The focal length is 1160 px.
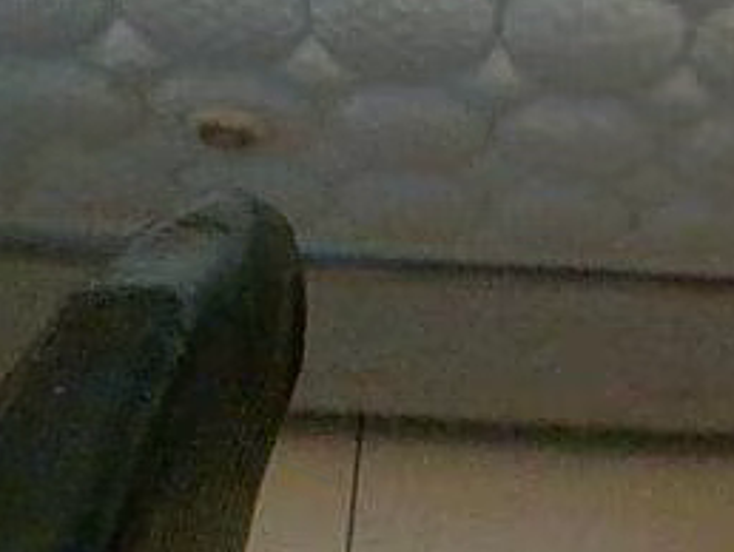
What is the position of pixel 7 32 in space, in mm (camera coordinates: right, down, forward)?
(-138, -95, 458)

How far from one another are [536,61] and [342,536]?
457mm

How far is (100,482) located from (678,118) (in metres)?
0.418

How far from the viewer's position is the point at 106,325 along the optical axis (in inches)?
2.99

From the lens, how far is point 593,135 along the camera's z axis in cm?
47.0

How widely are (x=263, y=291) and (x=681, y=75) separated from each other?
0.369 m

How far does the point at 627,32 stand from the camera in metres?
0.411

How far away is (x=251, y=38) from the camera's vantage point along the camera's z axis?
44.0cm

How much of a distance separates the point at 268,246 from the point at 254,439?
1.5 centimetres

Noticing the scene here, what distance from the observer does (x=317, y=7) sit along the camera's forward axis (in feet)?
1.373

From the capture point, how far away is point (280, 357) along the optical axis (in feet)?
0.326

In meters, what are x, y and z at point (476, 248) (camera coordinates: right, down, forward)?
(0.054, -0.014, 0.573)

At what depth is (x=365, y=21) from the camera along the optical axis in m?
0.421

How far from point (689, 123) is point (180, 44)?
204 millimetres

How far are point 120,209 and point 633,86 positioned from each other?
0.852 ft

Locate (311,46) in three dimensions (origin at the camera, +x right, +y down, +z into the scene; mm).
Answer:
(-21, -87, 439)

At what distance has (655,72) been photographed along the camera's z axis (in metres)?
0.428

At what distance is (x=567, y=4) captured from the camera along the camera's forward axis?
40.1 cm
